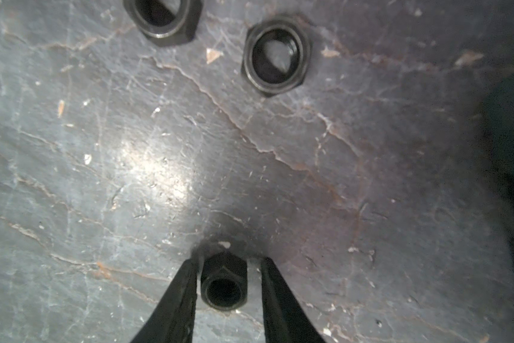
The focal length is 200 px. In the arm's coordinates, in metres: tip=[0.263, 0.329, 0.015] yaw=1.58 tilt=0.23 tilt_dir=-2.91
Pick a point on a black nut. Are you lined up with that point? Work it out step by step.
Black nut: pixel (223, 286)
Going straight down, the gripper lands at: (230, 275)
Gap right in the image ~ -0.003 m
Gap up in the image ~ -0.002 m
Image right, in the arm's axes = (cos(yaw), sin(yaw)) = (cos(1.58), sin(1.58)) = (-0.009, 1.000)
Image up, in the arm's axes = (-sin(yaw), cos(yaw)) = (-1.000, -0.009)
Move = gap right * image right + gap up * image up = -0.003 * (-0.009, 1.000) + (-0.002) * (-1.000, -0.009) = (0.002, -0.003) m
New position = tip + move = (0.263, 0.329) + (0.002, -0.003) = (0.265, 0.326) m
Distance to move = sqrt(0.002**2 + (-0.003)**2) = 0.004 m
Lined up (within 0.02 m)? 0.004 < 0.02, so yes
